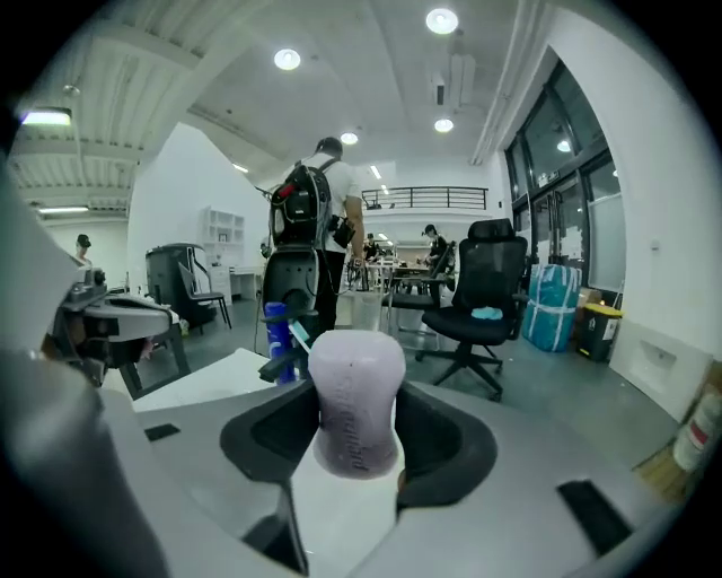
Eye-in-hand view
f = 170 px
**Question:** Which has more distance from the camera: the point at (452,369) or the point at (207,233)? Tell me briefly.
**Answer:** The point at (207,233), I'd say.

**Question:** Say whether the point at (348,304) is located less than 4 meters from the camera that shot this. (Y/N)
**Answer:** Y

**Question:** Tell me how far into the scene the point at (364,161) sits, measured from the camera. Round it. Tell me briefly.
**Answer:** I'd estimate 5.1 meters.

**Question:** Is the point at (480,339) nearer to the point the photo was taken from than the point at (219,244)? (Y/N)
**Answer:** Y

